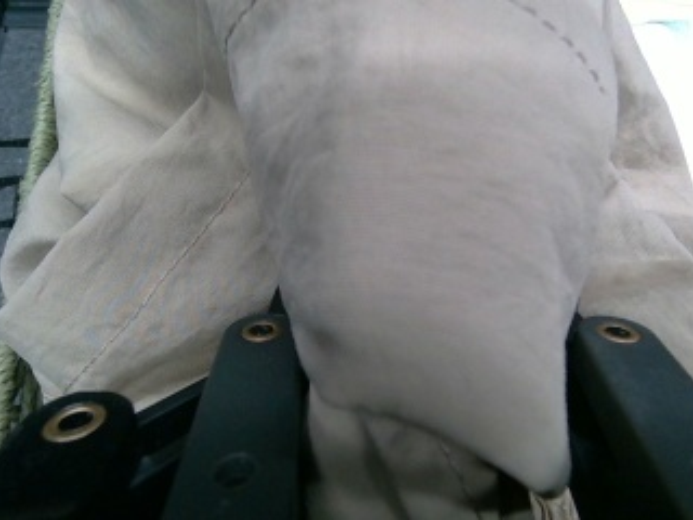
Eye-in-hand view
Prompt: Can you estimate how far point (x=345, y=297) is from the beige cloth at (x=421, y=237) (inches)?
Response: 0.5in.

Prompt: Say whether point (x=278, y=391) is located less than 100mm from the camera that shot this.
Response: Yes.

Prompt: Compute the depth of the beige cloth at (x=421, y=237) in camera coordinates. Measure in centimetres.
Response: 6.6cm.

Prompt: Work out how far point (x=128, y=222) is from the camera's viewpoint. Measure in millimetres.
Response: 120mm.

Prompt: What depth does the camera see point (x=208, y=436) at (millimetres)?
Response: 59mm.

